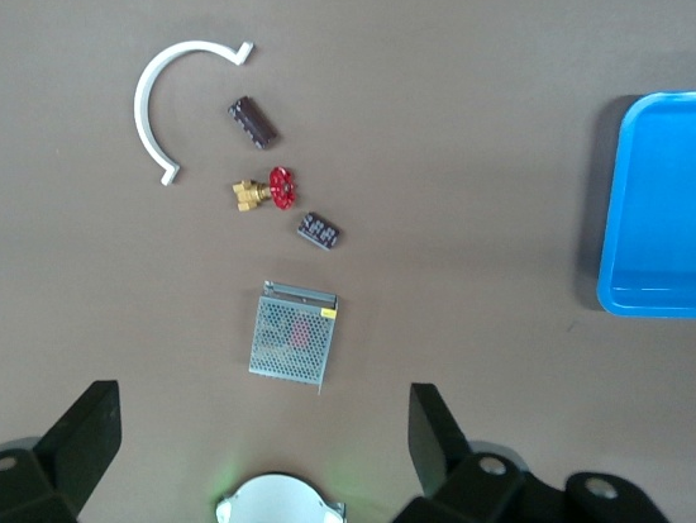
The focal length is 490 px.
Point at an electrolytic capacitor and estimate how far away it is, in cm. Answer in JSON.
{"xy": [254, 124], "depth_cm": 58.0}
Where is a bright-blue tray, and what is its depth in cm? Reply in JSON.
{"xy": [652, 296], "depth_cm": 60.1}
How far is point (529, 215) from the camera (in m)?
0.602
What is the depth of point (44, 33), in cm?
60.2
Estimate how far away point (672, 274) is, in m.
0.603
